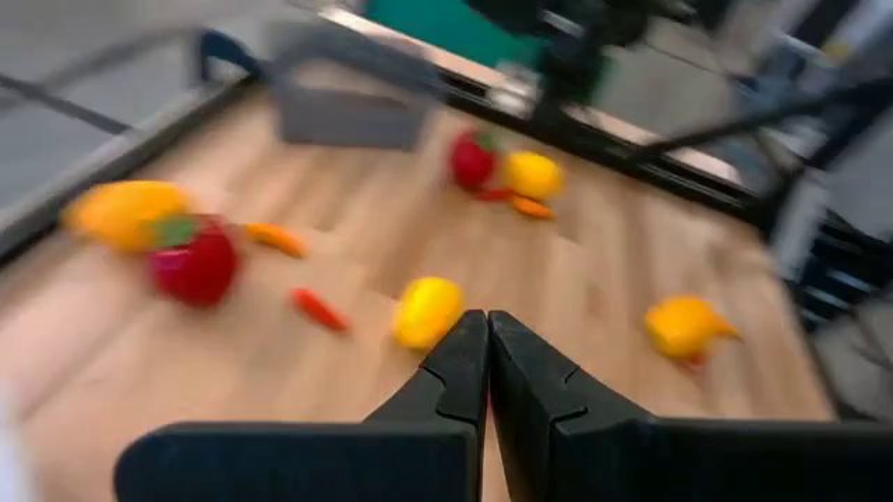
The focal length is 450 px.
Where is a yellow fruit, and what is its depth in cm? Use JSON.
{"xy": [113, 214], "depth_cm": 32.9}
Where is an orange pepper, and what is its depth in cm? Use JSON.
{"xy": [265, 232], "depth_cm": 40.1}
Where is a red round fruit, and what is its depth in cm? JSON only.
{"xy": [472, 158], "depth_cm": 50.8}
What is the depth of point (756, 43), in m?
4.168
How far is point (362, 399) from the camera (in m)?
0.335
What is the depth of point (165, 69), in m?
1.981
